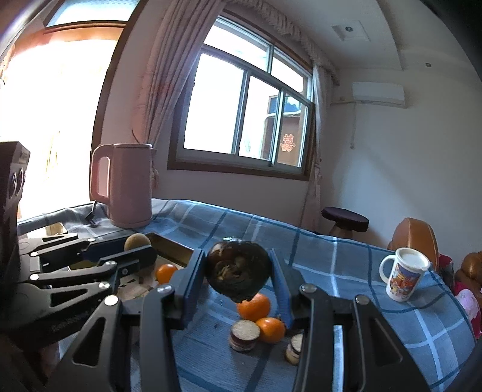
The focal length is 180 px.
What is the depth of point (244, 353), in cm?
16.6
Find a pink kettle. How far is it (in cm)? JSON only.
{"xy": [129, 191], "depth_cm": 42.9}
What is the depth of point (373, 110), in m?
1.71
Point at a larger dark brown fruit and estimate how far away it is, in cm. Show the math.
Location: (238, 266)
Endpoints: (210, 249), (263, 285)
Span in pixels = sqrt((263 - 210)^2 + (285 - 249)^2) = 64 px
Physical span: about 3.9 cm
Depth = focal length * physical span / span in pixels = 180 * 3.9 / 64 = 11.0 cm
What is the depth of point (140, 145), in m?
0.41
